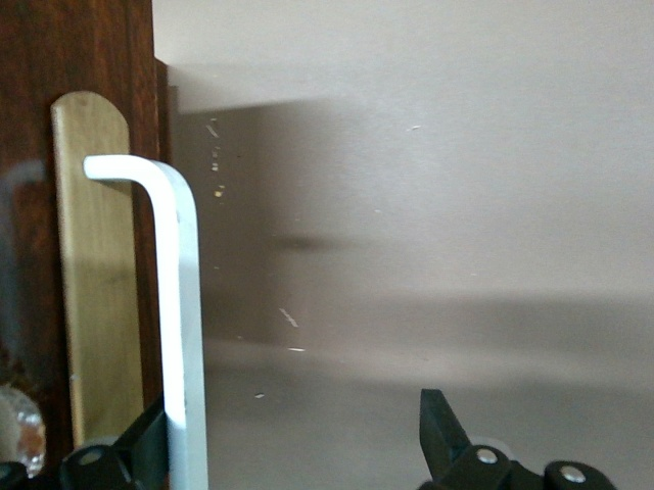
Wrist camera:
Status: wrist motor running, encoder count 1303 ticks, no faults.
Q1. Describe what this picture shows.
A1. A white handle on a light wooden backing is attached to a dark brown wooden surface beside a pale, scuffed wall, with black gripper jaws at the bottom.

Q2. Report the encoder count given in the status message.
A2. 1303 ticks

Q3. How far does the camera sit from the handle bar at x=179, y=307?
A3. 4.9 inches.

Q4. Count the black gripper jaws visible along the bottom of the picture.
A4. Two

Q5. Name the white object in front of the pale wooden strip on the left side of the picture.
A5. A handle

